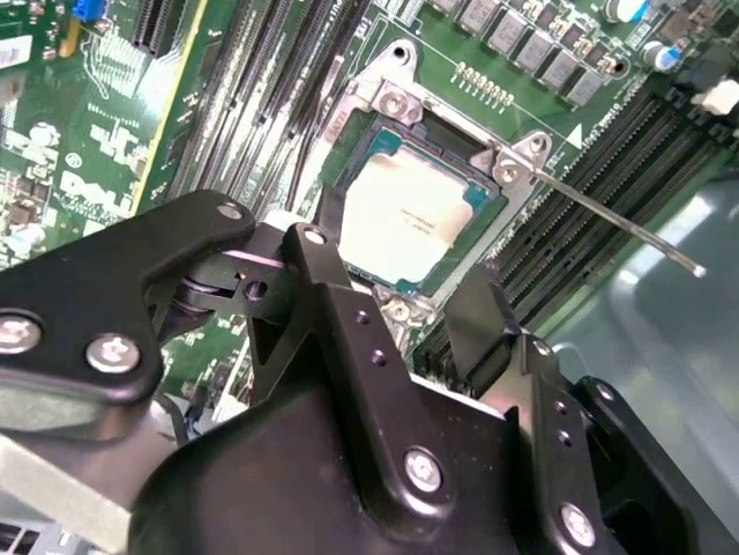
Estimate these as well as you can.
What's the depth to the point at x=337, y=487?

Somewhere near 6.2 cm.

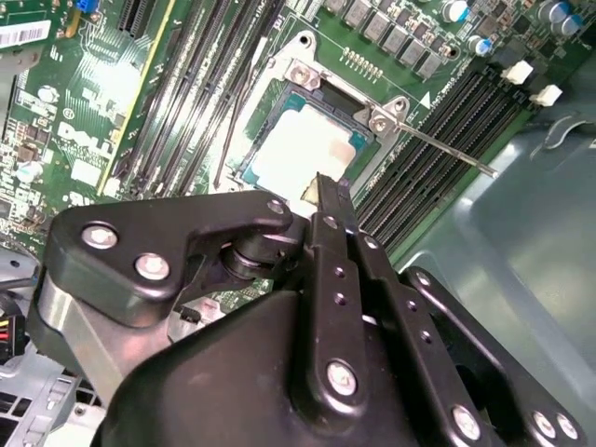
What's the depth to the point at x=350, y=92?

Somewhere near 17.3 cm.

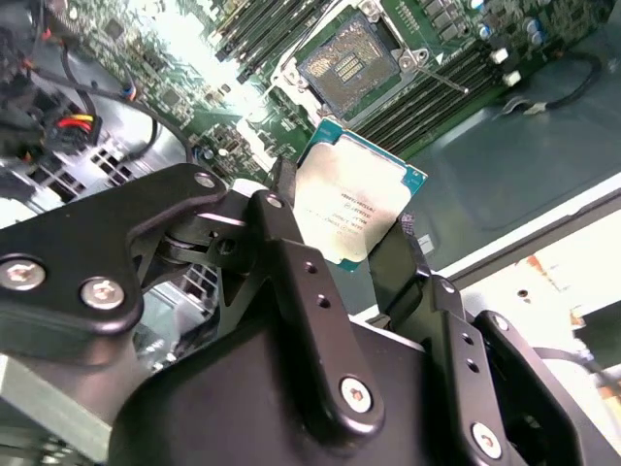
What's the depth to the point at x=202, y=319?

Somewhere near 33.4 cm.

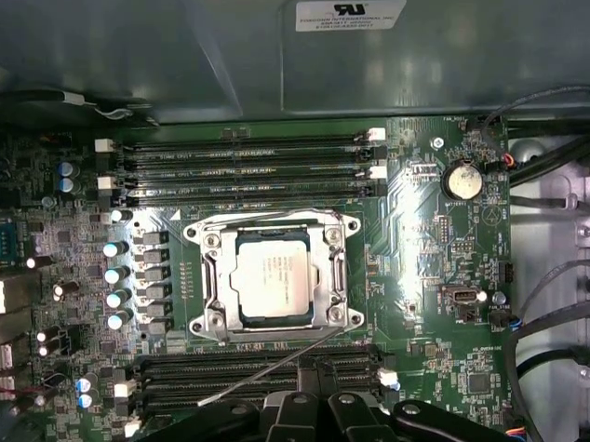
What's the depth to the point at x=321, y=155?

Somewhere near 21.2 cm.

